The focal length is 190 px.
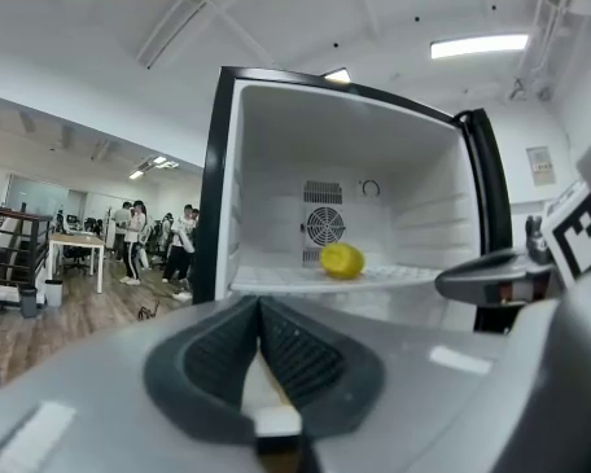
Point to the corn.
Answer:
(342, 261)

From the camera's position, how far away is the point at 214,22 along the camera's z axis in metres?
1.28

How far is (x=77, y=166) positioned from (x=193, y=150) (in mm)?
3261

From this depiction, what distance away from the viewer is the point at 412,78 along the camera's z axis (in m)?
2.13

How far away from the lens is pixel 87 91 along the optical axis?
1.08m

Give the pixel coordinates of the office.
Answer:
[147, 239]

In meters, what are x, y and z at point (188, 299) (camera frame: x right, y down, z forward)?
(-1.479, 0.967, 2.534)

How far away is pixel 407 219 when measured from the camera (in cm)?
42.4

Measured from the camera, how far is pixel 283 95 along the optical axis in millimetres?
201

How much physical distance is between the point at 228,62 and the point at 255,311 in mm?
3149

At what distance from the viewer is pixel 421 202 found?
38.3cm

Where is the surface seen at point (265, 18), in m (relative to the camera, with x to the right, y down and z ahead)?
(-0.195, -2.292, 1.303)

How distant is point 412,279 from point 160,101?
336.9 cm

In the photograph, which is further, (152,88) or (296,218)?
(152,88)

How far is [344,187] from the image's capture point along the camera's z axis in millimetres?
439

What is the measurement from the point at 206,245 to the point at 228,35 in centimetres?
281.3

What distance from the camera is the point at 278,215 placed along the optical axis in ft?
1.31

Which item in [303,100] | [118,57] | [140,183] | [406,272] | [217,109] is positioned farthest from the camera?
[140,183]

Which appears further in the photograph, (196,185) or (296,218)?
(196,185)
